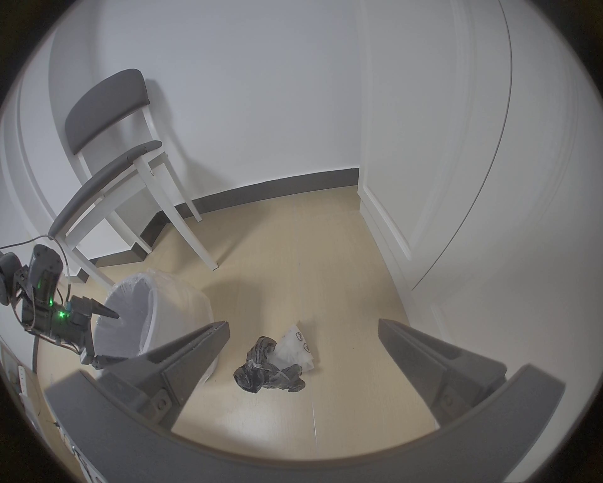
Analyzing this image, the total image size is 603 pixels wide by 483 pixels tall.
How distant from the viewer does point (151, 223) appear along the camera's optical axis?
27.43 inches

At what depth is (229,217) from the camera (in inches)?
29.12

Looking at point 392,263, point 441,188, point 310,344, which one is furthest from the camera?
point 392,263

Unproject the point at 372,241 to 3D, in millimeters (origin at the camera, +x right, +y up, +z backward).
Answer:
(242, 0, -528)

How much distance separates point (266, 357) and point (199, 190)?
0.80 meters

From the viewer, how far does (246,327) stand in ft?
1.28

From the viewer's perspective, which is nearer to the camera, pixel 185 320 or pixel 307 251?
pixel 185 320

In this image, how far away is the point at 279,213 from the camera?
2.302 ft

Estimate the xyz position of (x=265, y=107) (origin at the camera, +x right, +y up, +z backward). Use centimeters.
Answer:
(-13.4, 50.2, -49.9)

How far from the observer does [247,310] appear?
42.4 cm

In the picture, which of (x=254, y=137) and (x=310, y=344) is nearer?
(x=310, y=344)

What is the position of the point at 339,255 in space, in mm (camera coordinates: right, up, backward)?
(120, -43, -512)

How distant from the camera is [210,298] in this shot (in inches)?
18.05

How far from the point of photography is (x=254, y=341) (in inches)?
14.33

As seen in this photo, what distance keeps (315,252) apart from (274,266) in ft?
0.46

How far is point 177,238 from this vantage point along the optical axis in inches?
27.36

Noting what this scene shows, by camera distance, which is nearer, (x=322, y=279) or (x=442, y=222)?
(x=442, y=222)

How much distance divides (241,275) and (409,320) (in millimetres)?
501

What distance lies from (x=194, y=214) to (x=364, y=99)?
32.95 inches

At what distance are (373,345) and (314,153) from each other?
2.348ft

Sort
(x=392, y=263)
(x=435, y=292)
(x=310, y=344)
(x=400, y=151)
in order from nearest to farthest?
(x=435, y=292), (x=400, y=151), (x=310, y=344), (x=392, y=263)

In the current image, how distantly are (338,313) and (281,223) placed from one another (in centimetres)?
41.0

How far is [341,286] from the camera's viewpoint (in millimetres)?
439
